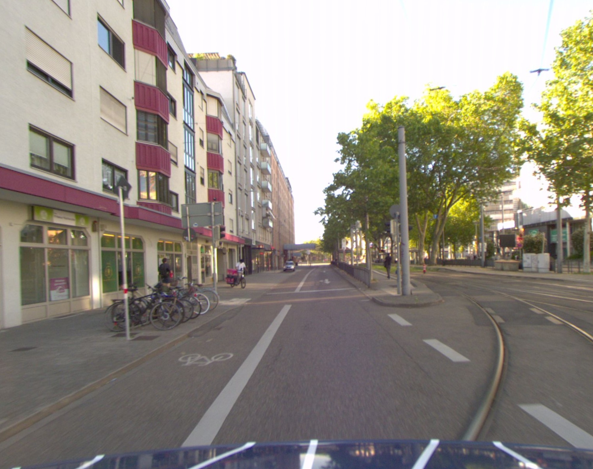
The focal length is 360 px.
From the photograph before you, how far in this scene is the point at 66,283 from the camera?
39.9 feet

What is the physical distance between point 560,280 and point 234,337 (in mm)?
23634

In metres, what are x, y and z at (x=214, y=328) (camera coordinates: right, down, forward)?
(-2.17, 2.53, 9.53)

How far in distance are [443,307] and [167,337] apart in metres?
9.11

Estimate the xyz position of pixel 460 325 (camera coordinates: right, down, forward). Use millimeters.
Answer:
(4291, 2382, 8912)

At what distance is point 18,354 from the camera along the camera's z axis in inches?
286

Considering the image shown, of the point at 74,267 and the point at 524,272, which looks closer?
the point at 74,267

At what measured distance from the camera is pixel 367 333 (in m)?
8.57

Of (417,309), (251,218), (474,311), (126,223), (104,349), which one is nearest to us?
(104,349)

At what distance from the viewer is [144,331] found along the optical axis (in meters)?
9.03

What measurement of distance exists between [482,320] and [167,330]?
8.58m

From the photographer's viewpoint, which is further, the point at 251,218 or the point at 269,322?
the point at 251,218

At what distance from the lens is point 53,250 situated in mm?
11502

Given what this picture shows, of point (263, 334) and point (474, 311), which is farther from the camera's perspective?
point (474, 311)

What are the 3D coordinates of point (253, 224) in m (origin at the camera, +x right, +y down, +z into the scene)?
(-5.26, -1.14, 46.02)

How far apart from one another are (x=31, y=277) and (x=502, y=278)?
27.8 meters

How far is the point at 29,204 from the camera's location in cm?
989

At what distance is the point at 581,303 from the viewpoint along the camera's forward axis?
498 inches

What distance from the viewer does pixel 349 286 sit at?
75.3 feet

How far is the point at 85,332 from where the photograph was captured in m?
9.35

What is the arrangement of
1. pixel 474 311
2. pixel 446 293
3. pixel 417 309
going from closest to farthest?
pixel 417 309, pixel 474 311, pixel 446 293

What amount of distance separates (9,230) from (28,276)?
4.18 metres

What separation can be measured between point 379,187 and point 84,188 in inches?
542
